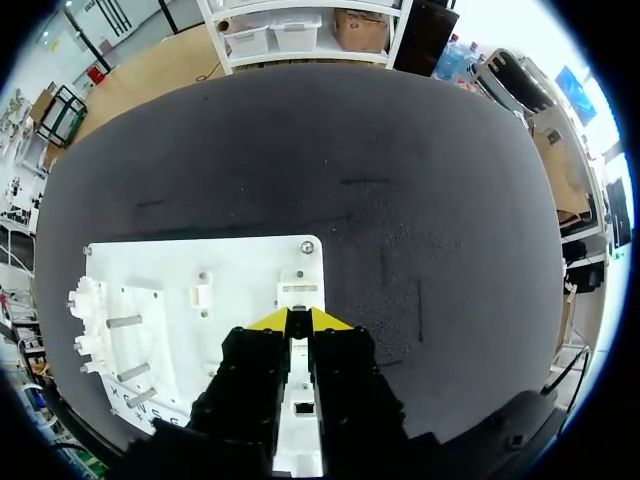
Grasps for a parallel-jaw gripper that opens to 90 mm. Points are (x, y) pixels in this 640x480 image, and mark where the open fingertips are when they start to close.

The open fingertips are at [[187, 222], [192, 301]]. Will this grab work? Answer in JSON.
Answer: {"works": false, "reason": "finger_hits_object"}

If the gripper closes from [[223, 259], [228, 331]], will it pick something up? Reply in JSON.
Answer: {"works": false, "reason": "misses"}

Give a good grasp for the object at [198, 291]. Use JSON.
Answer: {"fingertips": [[186, 294], [220, 296]]}

